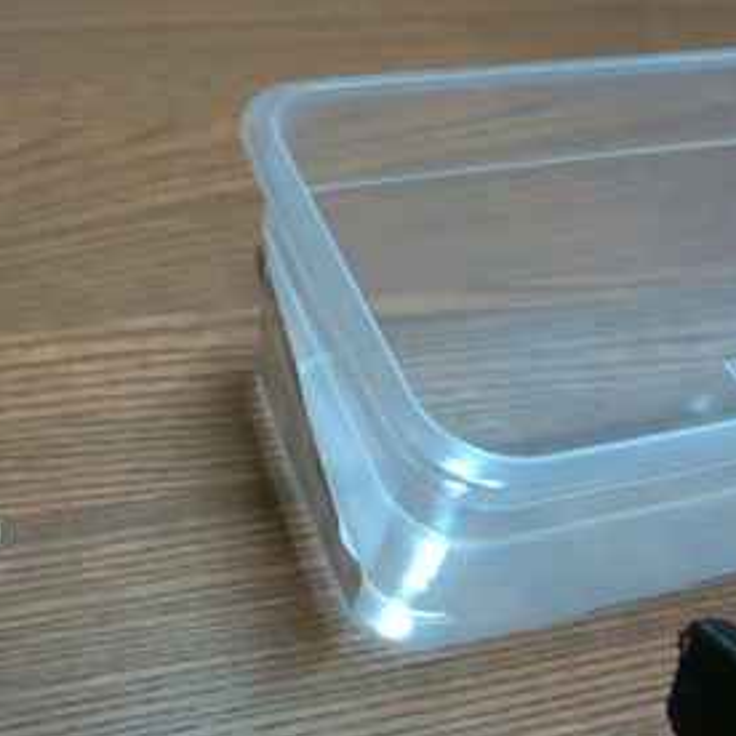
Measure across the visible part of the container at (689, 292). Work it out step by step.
Real size ≈ 15.8 cm
Edges: (671, 57), (708, 576)
Size in pixels = √((708 − 671)² + (576 − 57)²) = 520 px
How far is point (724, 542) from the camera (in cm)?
24.3
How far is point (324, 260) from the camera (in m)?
0.191
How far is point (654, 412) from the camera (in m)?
0.297
